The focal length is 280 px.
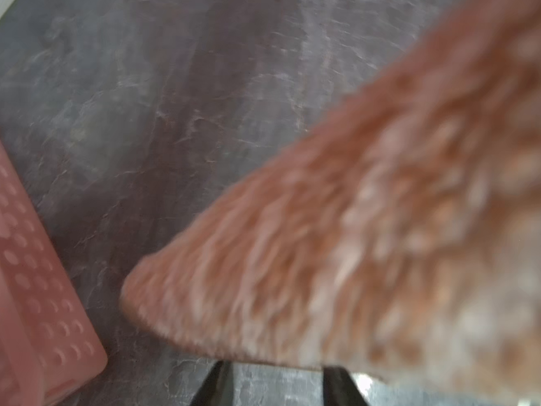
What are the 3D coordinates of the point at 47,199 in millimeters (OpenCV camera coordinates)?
(-174, -2, 221)

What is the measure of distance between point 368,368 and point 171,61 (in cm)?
27.2

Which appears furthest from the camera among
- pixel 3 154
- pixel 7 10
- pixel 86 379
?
pixel 7 10

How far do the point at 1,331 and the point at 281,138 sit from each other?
205 mm

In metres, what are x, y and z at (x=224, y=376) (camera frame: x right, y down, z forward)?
(-0.014, 0.049, 0.082)

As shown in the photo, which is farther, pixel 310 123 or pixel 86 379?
pixel 310 123

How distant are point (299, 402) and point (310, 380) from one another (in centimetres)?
1.5

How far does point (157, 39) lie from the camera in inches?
10.41

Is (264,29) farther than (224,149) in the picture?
Yes

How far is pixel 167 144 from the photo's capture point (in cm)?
23.7

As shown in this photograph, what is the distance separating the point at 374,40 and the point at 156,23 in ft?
0.687

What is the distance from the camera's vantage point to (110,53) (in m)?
0.259

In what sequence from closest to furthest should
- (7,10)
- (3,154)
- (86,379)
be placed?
(86,379) → (3,154) → (7,10)

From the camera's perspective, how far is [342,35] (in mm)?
275

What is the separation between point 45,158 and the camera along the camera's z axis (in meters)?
0.230

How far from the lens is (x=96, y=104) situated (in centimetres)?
24.5

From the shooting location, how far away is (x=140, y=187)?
0.743 ft

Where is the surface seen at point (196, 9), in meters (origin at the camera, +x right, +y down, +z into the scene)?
(-0.071, -0.173, 0.275)

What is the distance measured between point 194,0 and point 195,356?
29.8cm

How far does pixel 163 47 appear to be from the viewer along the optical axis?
26.2 centimetres

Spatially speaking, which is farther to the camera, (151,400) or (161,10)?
(161,10)

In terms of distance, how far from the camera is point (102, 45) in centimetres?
26.1

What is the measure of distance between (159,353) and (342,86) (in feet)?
0.841
